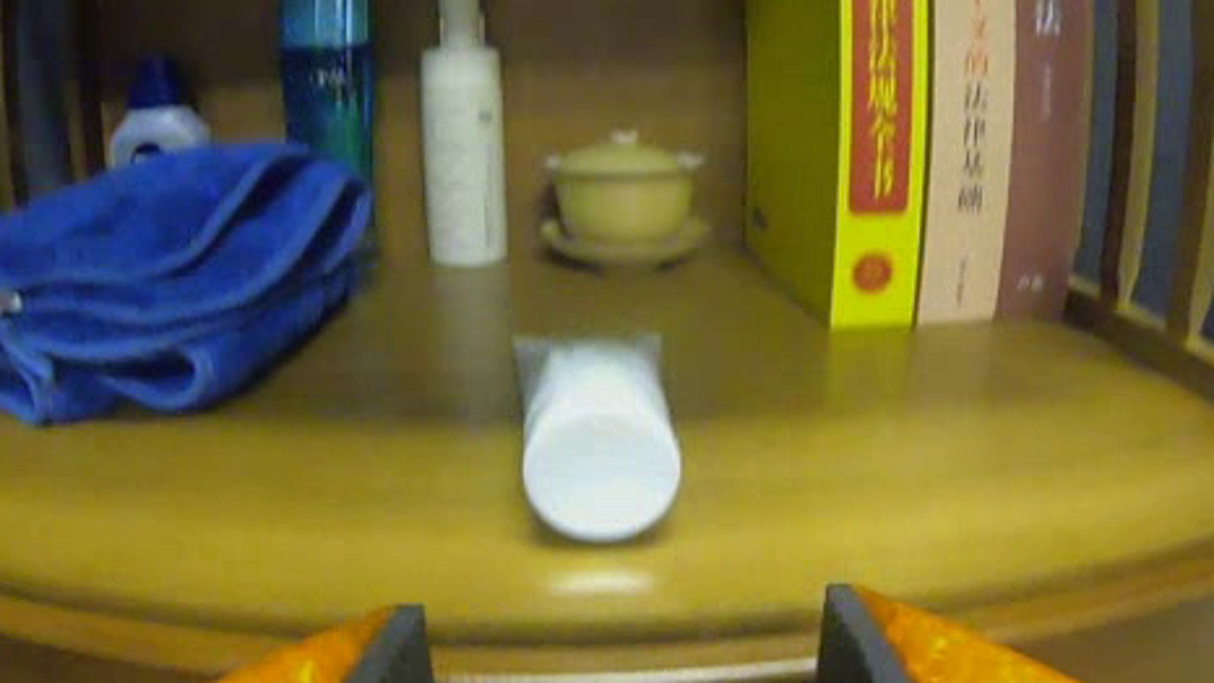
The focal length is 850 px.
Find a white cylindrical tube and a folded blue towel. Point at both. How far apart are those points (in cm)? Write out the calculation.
White cylindrical tube: at (597, 439), depth ≈ 19.1 cm
Folded blue towel: at (139, 280), depth ≈ 26.5 cm
Difference in the image plane ≈ 16.8 cm
Depth difference = 26.5 − 19.1 = 7.4 cm
Total distance = √(difference in the image plane² + depth difference²) = √(16.8² + 7.4²) = 18.4 cm
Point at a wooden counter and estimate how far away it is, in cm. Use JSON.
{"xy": [957, 483], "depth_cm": 21.7}
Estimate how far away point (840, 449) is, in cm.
24.1
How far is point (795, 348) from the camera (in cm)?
32.6
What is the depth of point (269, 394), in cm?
28.3
